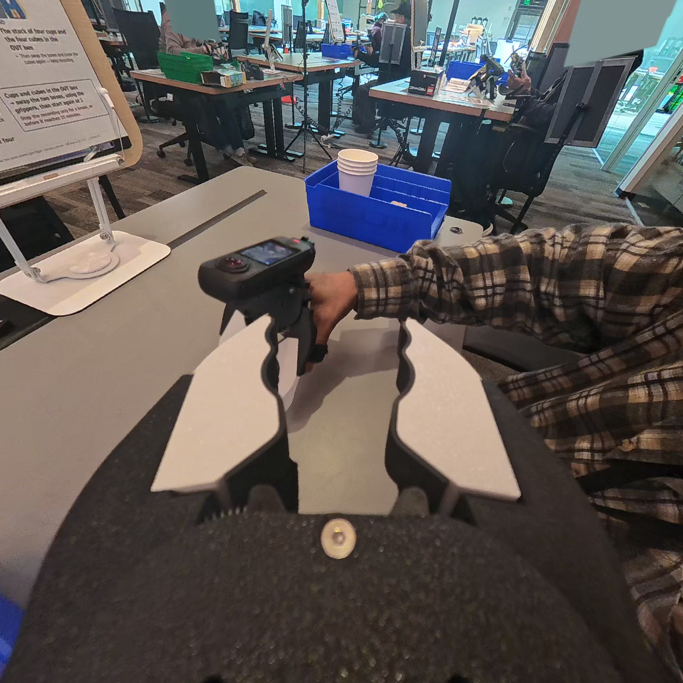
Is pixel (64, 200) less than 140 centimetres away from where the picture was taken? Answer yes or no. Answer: no
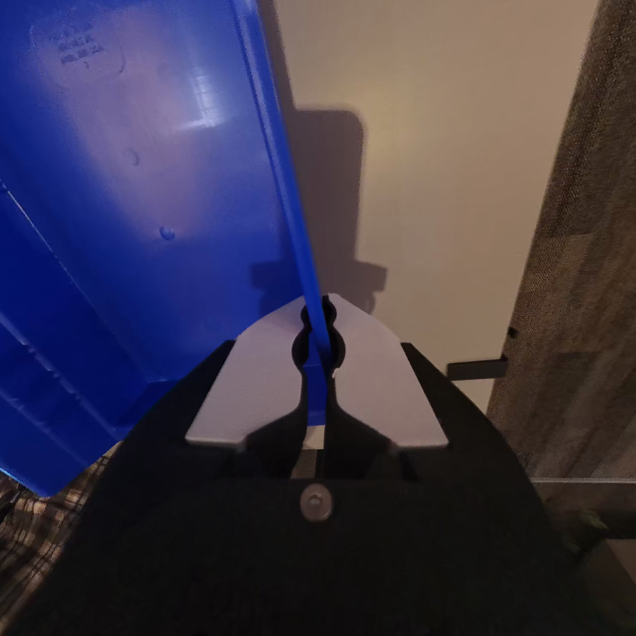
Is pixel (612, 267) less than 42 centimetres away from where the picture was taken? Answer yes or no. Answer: no
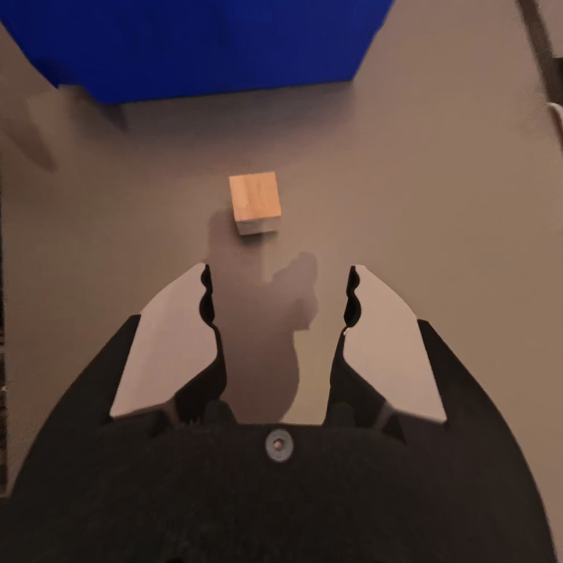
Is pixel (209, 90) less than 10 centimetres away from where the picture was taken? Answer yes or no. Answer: no
